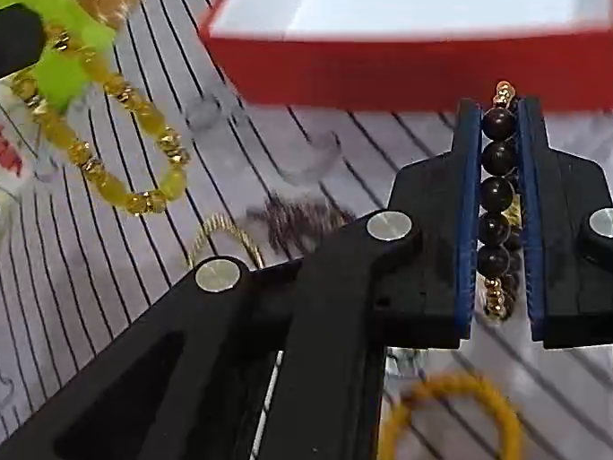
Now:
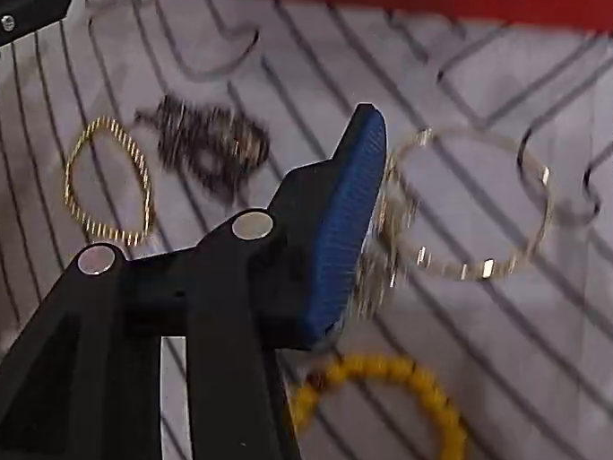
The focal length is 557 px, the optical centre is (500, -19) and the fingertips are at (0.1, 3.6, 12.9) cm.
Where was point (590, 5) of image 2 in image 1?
[596, 91]
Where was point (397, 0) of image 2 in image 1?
[446, 105]
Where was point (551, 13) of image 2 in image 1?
[566, 103]
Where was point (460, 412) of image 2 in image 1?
[518, 413]
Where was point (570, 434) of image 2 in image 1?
[603, 424]
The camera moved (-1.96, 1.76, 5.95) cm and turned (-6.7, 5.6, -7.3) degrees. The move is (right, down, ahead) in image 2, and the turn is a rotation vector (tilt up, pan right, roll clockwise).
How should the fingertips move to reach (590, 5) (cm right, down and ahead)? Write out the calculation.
Match in image 1: (596, 91)
Lens distortion: small
Without the rotation = (596, 91) rotated by (6.7, -5.6, 7.3) degrees = (529, 31)
Parallax in x = 529 − 590 = -61 px
Pixels from centre = 529 − 500 = 29 px
Depth = (focal length × move right − pixels from centre × move ahead) / parallax = (557 × (-1.96) − 29 × 5.95) / (-61) = (-1091.72 − 172.55) / (-61) = -1264.27 / (-61) = 20.7 cm
Right of the camera = (x − centre x) × depth / focal length = (590 − 500) × 20.7 / 557 = 3.3 cm
Down from the camera = (y − centre y) × depth / focal length = (5 − (-19)) × 20.7 / 557 = 0.9 cm
From the fingertips = (right, down, depth) − fingertips = (3.3, 0.9, 20.7) − (0.1, 3.6, 12.9) = (3.2, -2.7, 7.8) cm
Would the fingertips close on that exact spot? no
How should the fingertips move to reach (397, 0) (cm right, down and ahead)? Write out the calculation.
Match in image 1: (446, 105)
Lens distortion: too large to triangulate
Depth ≈ 22.7 cm
Right of the camera = (x − centre x) × depth / focal length = (397 − 500) × 22.7 / 557 = -4.2 cm
Down from the camera = (y − centre y) × depth / focal length = (0 − (-19)) × 22.7 / 557 = 0.8 cm
From the fingertips = (right, down, depth) − fingertips = (-4.2, 0.8, 22.7) − (0.1, 3.6, 12.9) = (-4.3, -2.8, 9.8) cm
Would the fingertips close on that exact spot? no
